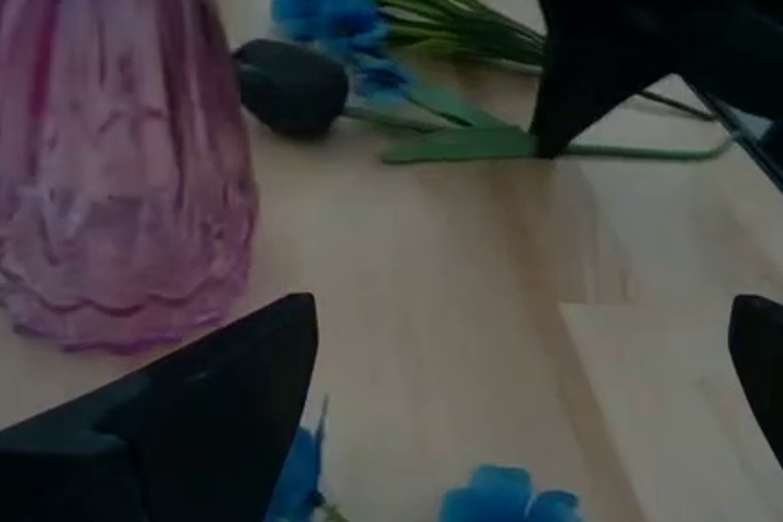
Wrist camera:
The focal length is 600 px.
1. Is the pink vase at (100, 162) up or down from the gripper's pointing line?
up
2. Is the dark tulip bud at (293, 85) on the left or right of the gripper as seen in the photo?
left
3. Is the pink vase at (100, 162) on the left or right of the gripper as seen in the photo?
left
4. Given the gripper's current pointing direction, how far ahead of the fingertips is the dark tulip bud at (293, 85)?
138 mm
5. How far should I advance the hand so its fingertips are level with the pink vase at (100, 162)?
26 mm
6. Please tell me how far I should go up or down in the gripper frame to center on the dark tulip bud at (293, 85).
27 mm up
